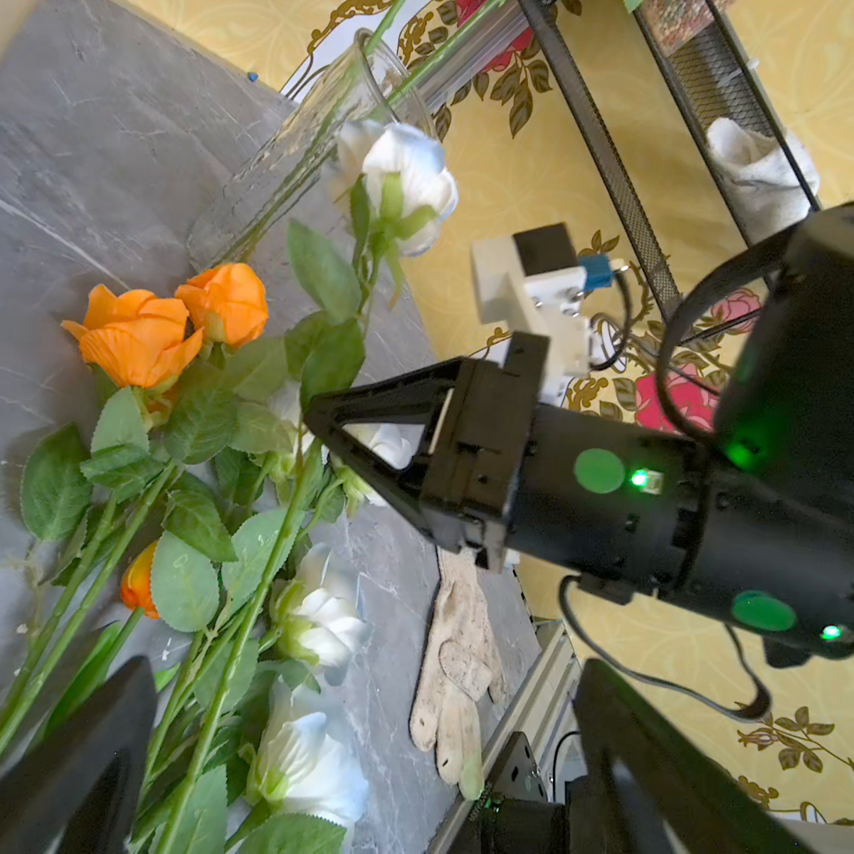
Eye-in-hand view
Left or right of the gripper: the cream-white bloom located at <305, 769>?

Left

how far is the hand from the leaf located at <53, 493> at the finger tips
Measure in cm.

Approximately 21.7cm

if the hand moves 6cm straight ahead, does it still fall short of the cream-white bloom located at <305, 769>

Yes

